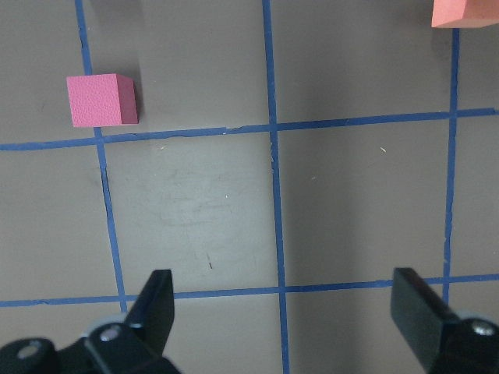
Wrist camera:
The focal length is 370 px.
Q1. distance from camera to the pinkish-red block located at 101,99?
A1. 43.3 cm

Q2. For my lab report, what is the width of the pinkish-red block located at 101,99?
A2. 7.6 cm

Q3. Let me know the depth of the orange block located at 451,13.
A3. 40.1 cm

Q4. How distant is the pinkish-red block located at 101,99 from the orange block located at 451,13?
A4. 41.0 cm

